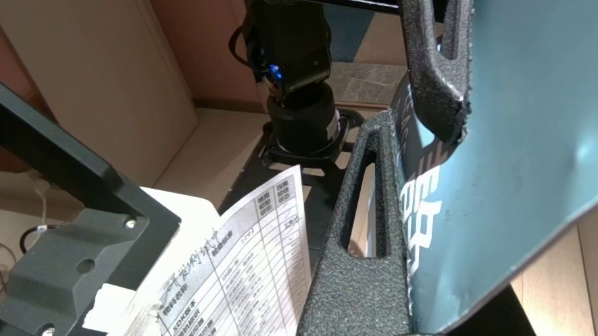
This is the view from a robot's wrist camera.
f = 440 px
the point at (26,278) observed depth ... 21.3 cm.
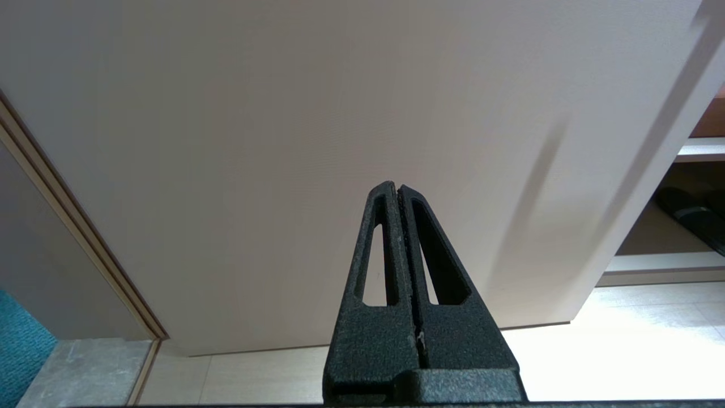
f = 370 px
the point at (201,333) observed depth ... 79.7 cm.
